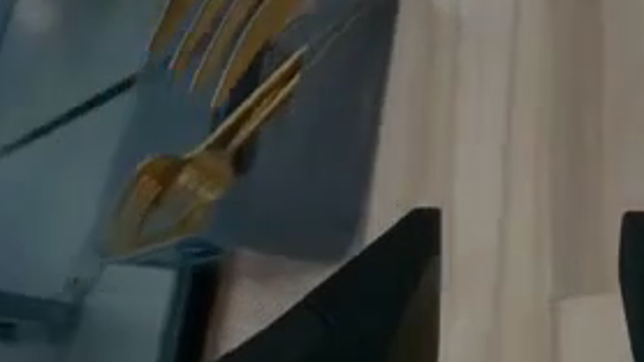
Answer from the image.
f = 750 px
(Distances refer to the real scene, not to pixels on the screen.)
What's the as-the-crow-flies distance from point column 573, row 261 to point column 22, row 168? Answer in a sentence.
The distance of point column 573, row 261 from point column 22, row 168 is about 3.813 m.
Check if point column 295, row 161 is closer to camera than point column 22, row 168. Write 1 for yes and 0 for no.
1
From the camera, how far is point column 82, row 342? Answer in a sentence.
Looking through the camera, point column 82, row 342 is about 2.675 m away.
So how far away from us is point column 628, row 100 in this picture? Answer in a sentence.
From the lens, point column 628, row 100 is about 0.290 m away.
